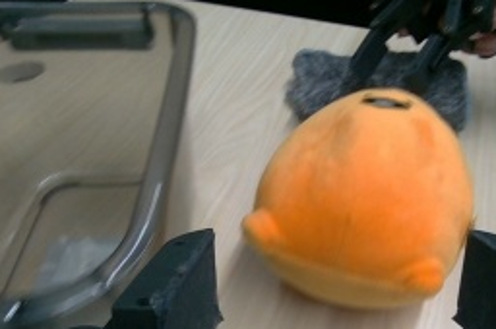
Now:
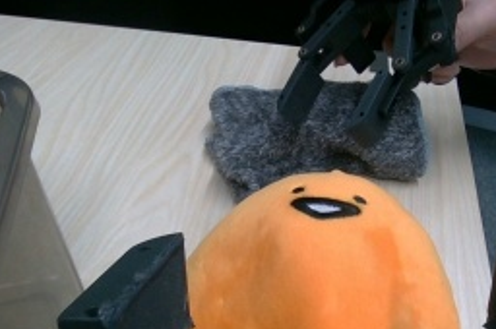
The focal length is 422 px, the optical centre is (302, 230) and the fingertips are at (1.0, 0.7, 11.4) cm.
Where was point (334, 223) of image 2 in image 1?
[390, 111]
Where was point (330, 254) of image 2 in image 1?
[386, 126]
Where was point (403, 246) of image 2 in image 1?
[437, 135]
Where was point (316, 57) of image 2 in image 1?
[384, 26]
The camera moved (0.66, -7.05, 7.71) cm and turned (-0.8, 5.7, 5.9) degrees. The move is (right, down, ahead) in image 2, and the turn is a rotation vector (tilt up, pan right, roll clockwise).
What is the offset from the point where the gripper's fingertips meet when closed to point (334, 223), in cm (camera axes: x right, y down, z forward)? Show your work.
Match in image 1: (390, 111)
Lens distortion: small
With the camera's turn undone = (390, 111) rotated by (0.8, -5.7, -5.9) degrees = (335, 100)
Shift in y = 100 − 223 = -123 px
Pixels from centre = 100 − 230 = -130 px
Depth = (focal length × move down − pixels from centre × move ahead) / shift = (422 × (-7.05) − (-130) × 7.71) / (-123) = (-2975.1 − (-1002.3)) / (-123) = -1972.8 / (-123) = 16.0 cm
Right of the camera = (x − centre x) × depth / focal length = (334 − 302) × 16.0 / 422 = 1.2 cm
Down from the camera = (y − centre y) × depth / focal length = (223 − 230) × 16.0 / 422 = -0.3 cm
From the fingertips = (right, down, depth) − fingertips = (1.2, -0.3, 16.0) − (1.0, 0.7, 11.4) = (0.2, -1.0, 4.6) cm
Between the fingers? no
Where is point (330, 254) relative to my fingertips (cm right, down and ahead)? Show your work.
Match in image 1: (386, 126)
Lens distortion: small
With the camera's turn undone = (386, 126) rotated by (0.8, -5.7, -5.9) degrees = (332, 115)
Shift in y = 115 − 254 = -139 px
Pixels from centre = 115 − 230 = -115 px
Depth = (focal length × move down − pixels from centre × move ahead) / shift = (422 × (-7.05) − (-115) × 7.71) / (-139) = (-2975.1 − (-886.65)) / (-139) = -2088.45 / (-139) = 15.0 cm
Right of the camera = (x − centre x) × depth / focal length = (330 − 302) × 15.0 / 422 = 1.0 cm
Down from the camera = (y − centre y) × depth / focal length = (254 − 230) × 15.0 / 422 = 0.9 cm
From the fingertips = (right, down, depth) − fingertips = (1.0, 0.9, 15.0) − (1.0, 0.7, 11.4) = (0.0, 0.2, 3.6) cm
Between the fingers? no
